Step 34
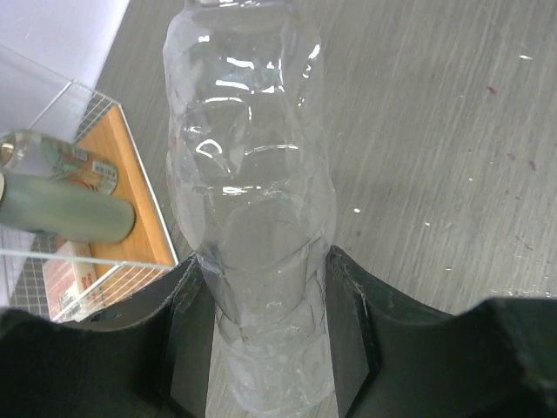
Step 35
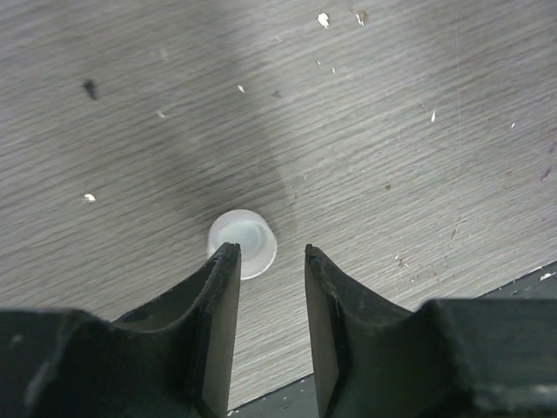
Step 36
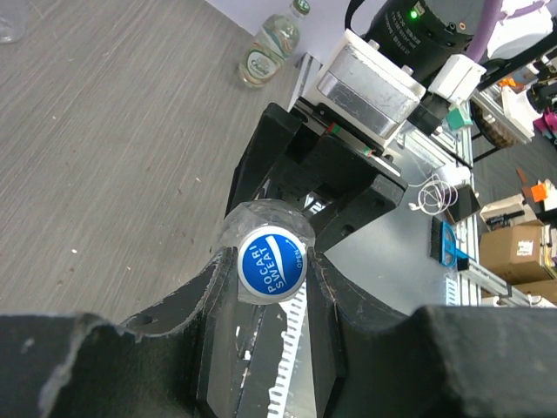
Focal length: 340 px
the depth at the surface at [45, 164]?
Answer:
About 39.9 cm.
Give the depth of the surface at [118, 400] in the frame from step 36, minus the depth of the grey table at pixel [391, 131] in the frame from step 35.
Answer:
-13.6 cm.
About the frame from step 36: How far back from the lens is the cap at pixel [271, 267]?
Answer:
About 13.2 cm.
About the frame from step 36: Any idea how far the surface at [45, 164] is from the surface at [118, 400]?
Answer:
About 46.0 cm.
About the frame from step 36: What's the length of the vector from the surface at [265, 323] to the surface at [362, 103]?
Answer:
About 38.8 cm.
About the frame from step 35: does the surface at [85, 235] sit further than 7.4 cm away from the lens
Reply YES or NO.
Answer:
YES.
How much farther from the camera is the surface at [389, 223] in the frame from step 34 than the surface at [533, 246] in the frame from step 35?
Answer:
8.3 cm.
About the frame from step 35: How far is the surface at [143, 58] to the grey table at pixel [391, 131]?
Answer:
About 11.4 cm.
